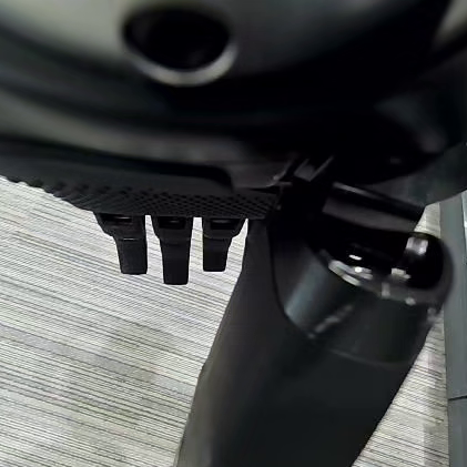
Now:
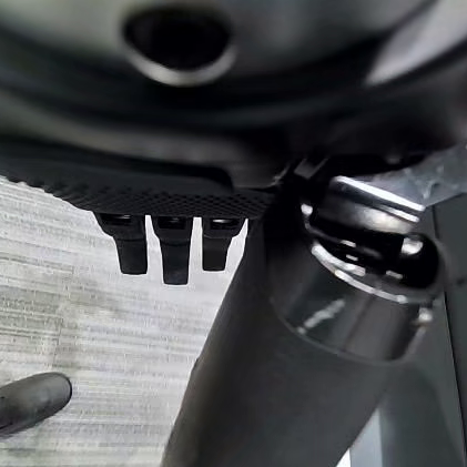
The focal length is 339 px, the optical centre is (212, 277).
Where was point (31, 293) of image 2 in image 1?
[182, 383]
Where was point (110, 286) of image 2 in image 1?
hidden
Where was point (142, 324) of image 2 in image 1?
hidden
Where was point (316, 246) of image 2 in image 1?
moved
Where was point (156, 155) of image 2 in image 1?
on the gripper
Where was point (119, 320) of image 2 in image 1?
hidden
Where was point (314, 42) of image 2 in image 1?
on the gripper
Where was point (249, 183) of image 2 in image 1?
on the gripper
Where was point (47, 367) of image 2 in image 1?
hidden
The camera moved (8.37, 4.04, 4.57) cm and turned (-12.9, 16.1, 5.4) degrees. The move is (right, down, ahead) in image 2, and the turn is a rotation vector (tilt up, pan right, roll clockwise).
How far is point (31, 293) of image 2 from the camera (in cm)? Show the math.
In image 1: (182, 383)
Lens distortion: small
Corrected for the turn = (182, 383) rotated by (12.9, -16.1, -5.4) degrees = (91, 314)
Shift in x = 91 - 31 = 60 px
Pixels from centre = 91 - 212 = -121 px
Depth = (focal length · move right - pixels from centre · move ahead) / shift = (339 · 8.37 - (-121) · 4.57) / 60 = (2837.43 - (-552.97)) / 60 = 3390.4 / 60 = 56.5 cm
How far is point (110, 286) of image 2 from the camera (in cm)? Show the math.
In image 1: hidden, so can't triangulate
Depth by eye ≈ 62.1 cm
